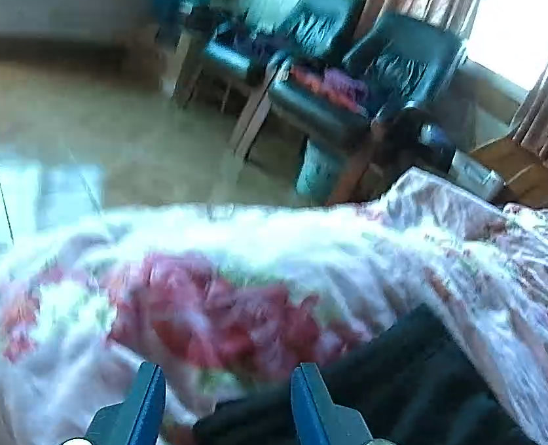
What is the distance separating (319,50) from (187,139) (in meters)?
0.92

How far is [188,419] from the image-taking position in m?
0.17

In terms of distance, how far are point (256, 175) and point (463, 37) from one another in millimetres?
1323

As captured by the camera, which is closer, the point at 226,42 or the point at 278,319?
the point at 278,319

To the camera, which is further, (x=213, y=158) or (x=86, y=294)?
(x=213, y=158)

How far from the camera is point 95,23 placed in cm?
260.4

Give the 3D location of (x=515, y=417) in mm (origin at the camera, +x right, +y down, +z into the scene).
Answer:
(204, 151, 258)

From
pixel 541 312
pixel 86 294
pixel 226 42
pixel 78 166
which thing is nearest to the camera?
pixel 86 294

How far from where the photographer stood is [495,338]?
340 mm

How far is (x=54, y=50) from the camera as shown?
8.268 ft

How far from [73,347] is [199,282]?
83 mm

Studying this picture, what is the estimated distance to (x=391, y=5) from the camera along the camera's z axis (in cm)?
198.2

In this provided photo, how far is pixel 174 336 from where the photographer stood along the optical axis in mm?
201

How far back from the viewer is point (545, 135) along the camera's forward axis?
144.3cm

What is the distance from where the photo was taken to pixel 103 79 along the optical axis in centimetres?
243.4

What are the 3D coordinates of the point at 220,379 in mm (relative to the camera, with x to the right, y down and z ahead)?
(-26, 80, 194)

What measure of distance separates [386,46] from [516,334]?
6.384ft

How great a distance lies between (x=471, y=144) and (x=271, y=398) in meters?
1.97

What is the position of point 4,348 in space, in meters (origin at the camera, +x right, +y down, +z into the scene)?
(-0.137, 0.062, 0.165)

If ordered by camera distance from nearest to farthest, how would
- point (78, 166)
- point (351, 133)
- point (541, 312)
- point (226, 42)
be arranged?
point (541, 312) → point (78, 166) → point (351, 133) → point (226, 42)

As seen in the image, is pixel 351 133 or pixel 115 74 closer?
pixel 351 133

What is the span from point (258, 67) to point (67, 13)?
170.9 centimetres

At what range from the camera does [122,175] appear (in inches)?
57.61
